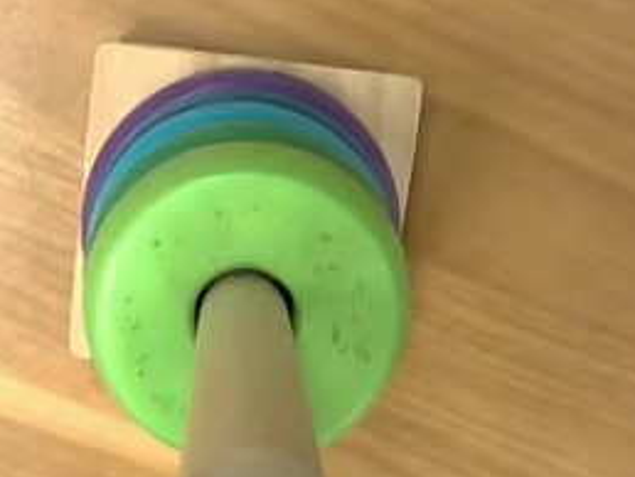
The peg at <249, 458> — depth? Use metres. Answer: Roughly 0.089 metres.
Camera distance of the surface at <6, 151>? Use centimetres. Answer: Roughly 25.8 centimetres.
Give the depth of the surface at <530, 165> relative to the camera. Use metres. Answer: Roughly 0.272 metres.
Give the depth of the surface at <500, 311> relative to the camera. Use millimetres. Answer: Roughly 280 millimetres.
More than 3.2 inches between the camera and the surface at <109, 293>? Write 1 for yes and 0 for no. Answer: 1
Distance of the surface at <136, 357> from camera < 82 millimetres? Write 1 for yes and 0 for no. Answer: 0
